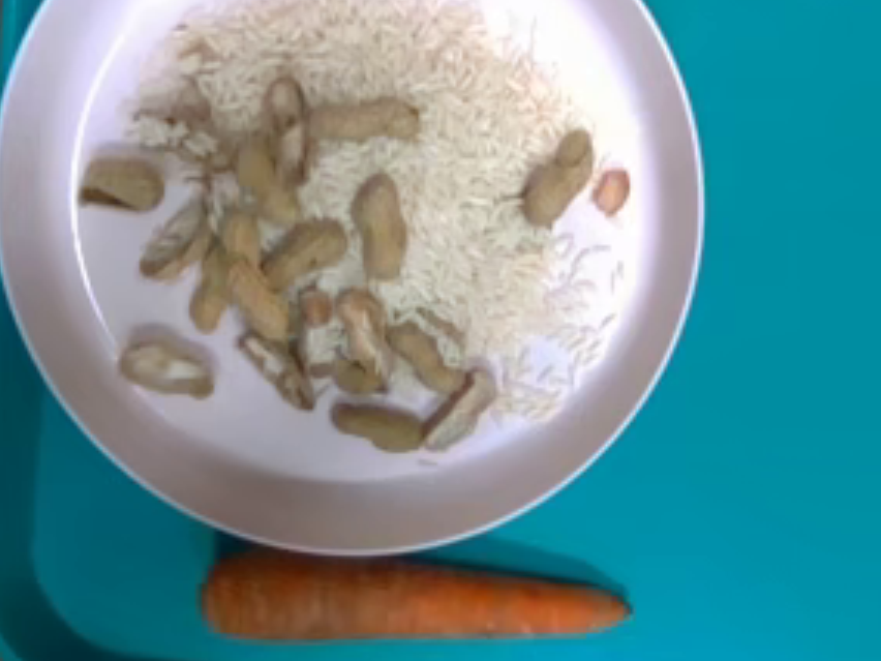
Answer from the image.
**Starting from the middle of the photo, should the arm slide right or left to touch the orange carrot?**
left

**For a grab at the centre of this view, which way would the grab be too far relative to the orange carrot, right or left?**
right

